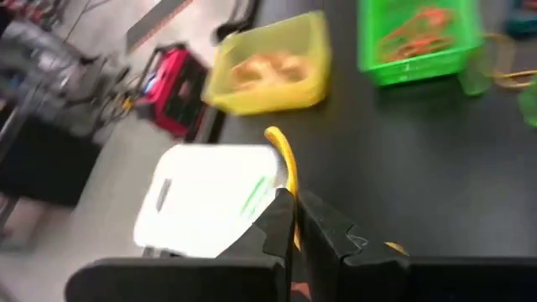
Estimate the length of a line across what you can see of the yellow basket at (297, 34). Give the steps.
Actual span ≈ 14.0 cm
Opposite edges: (260, 28), (271, 111)
Span in pixels = √((271 − 260)² + (111 − 28)²) = 84 px
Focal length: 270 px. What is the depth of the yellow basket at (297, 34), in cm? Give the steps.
Distance = focal length × actual span / span in pixels = 270 × 14.0 / 84 = 45.0 cm
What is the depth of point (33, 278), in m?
2.088
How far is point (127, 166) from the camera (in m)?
2.059
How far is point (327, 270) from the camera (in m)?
0.066
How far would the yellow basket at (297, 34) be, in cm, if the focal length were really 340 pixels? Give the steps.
Distance = focal length × actual span / span in pixels = 340 × 14.0 / 84 = 56.7 cm
